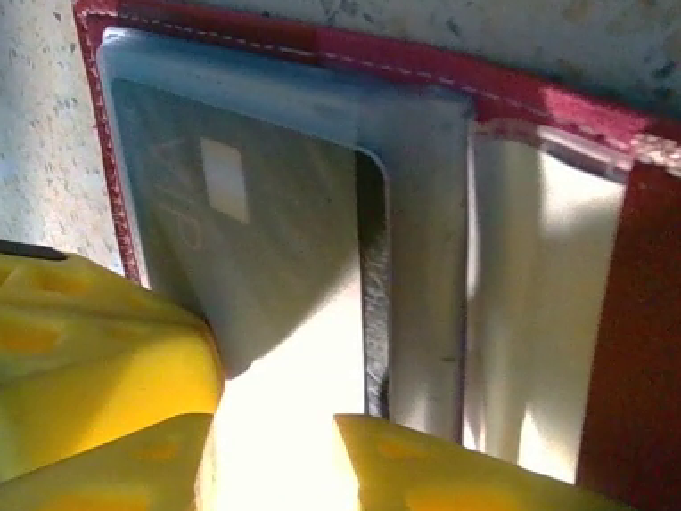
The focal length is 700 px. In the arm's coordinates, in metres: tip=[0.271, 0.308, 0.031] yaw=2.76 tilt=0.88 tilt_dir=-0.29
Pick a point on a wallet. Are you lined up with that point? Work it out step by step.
Wallet: at (649, 269)
Spot straight below the gripper: (326, 410)
Offset right in the picture ≈ 0.032 m
Offset up in the picture ≈ 0.040 m
Picture right, in the arm's axes = (cos(yaw), sin(yaw)) = (cos(2.76), sin(2.76)) = (-0.928, 0.372)
Picture up, in the arm's axes = (-sin(yaw), cos(yaw)) = (-0.372, -0.928)
Move = offset right × picture right + offset up × picture up = 0.032 × (-0.928, 0.372) + 0.040 × (-0.372, -0.928) = (-0.045, -0.025) m
New position = tip + move = (0.271, 0.308) + (-0.045, -0.025) = (0.226, 0.283) m
Distance to move = √((-0.045)² + (-0.025)²) = 0.051 m
Lined up (within 0.02 m)? 0.051 ≥ 0.02, so no
